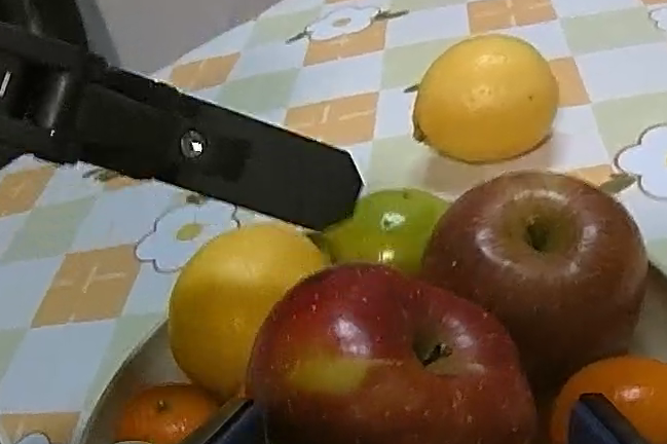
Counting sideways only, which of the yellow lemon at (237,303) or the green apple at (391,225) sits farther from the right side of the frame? the yellow lemon
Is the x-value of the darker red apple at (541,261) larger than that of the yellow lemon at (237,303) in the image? yes
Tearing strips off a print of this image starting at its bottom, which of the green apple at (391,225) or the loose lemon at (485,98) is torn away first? the green apple
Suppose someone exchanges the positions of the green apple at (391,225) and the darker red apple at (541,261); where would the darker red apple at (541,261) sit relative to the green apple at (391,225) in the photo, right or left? left
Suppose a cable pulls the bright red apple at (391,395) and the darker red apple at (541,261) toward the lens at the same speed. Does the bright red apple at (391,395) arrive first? yes
